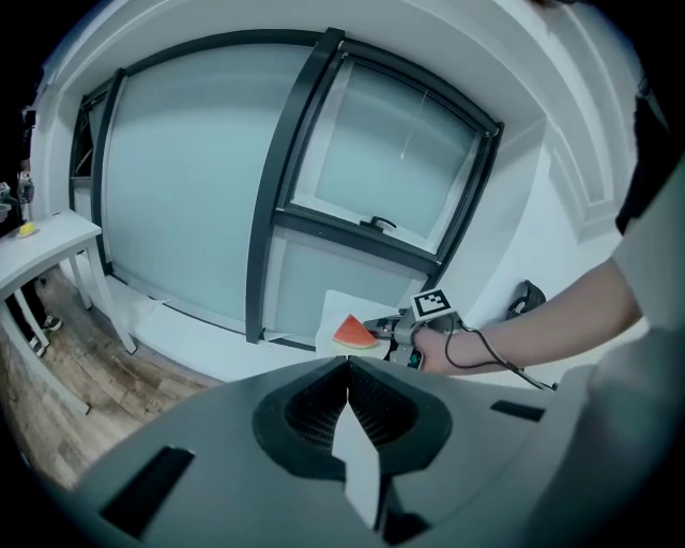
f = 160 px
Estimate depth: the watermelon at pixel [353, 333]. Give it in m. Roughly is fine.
0.29
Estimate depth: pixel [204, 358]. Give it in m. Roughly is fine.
0.68
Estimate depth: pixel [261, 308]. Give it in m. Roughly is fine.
0.85
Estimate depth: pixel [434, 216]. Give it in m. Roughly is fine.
0.72
